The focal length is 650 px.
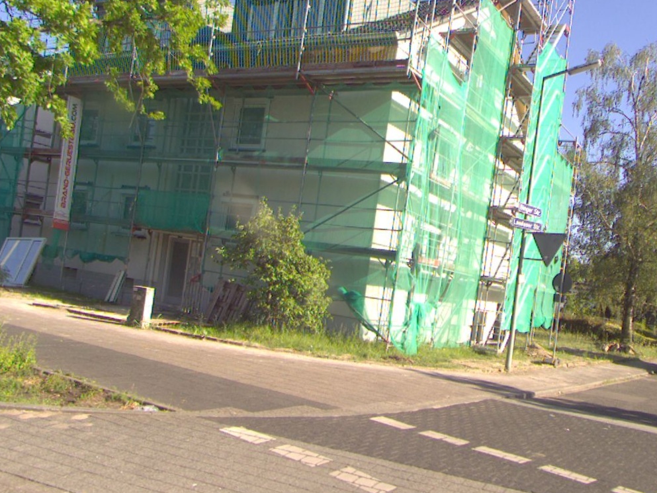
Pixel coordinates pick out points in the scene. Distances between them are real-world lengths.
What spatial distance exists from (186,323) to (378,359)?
20.1 ft

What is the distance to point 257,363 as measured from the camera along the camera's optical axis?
10.6m

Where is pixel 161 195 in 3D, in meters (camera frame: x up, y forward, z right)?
(1.38, 19.68, -4.75)

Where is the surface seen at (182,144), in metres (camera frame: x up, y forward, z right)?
(3.04, 21.35, -4.49)

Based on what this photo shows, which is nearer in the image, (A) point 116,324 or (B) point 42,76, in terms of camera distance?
(B) point 42,76

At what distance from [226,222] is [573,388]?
35.6 feet

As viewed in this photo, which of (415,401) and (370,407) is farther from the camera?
(415,401)

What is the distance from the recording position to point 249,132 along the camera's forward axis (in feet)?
58.9

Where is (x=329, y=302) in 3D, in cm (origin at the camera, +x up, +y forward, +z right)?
(-122, 1485, 3)

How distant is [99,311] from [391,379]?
8.85 metres

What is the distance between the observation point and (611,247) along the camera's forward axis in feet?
114

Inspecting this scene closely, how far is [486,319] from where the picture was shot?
23150mm

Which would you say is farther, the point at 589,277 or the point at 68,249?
the point at 589,277

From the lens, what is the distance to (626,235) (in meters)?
32.0

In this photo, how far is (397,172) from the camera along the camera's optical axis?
15.3m

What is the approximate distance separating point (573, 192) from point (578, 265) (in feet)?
27.5

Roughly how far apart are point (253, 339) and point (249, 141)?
6019 mm

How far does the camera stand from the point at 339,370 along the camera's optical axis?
35.1ft

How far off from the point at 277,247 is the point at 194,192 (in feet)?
24.7

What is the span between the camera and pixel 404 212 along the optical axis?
14.9m

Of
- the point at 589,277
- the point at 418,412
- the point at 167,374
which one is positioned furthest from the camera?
the point at 589,277

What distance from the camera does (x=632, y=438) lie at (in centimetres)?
786

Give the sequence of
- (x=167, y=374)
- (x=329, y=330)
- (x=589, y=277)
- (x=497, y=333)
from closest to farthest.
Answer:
(x=167, y=374)
(x=329, y=330)
(x=497, y=333)
(x=589, y=277)
